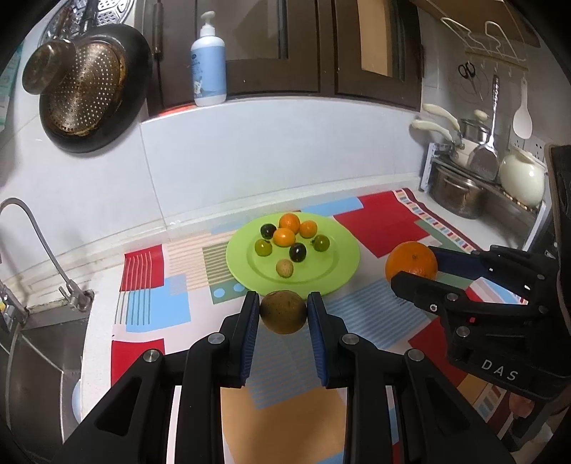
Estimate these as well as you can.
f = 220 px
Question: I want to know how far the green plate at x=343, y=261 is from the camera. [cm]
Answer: Roughly 33.7 centimetres from the viewpoint.

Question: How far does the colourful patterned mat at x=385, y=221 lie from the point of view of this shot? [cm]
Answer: 44.4 centimetres, roughly.

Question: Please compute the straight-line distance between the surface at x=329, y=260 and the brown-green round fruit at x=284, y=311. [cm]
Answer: Close to 24.6 centimetres.

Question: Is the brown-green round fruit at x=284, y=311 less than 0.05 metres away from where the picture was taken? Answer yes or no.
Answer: No.

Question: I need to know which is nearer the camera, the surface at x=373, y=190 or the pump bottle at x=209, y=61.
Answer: The pump bottle at x=209, y=61, it seems.

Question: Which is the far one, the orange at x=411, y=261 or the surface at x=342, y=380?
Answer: The orange at x=411, y=261, I'd say.

